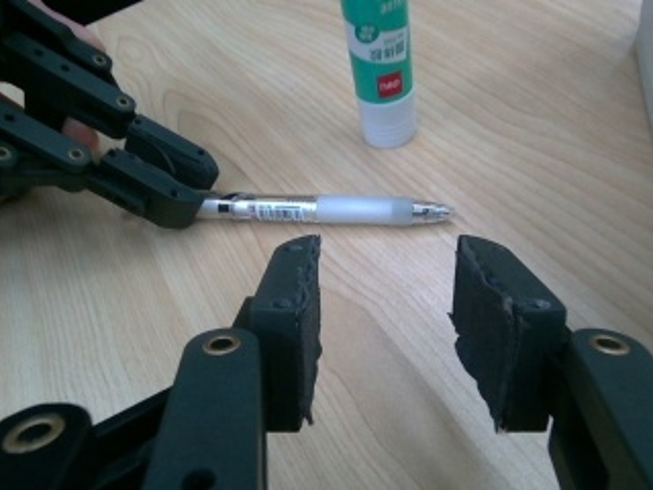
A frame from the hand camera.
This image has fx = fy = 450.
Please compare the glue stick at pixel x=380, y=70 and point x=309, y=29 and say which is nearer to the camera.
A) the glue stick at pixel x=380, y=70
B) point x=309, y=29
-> A
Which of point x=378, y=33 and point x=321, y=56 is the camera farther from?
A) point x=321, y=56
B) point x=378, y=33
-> A
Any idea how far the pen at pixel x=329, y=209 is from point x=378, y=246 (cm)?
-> 2.5 centimeters
